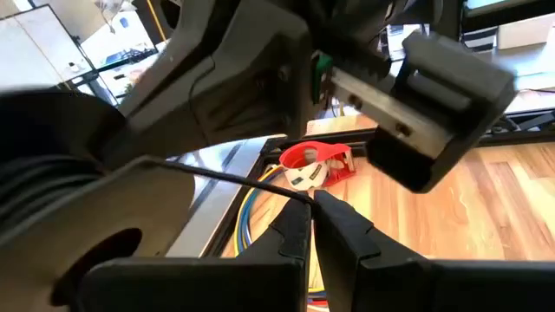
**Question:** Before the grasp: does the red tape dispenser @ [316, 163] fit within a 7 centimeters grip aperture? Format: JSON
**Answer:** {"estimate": false}

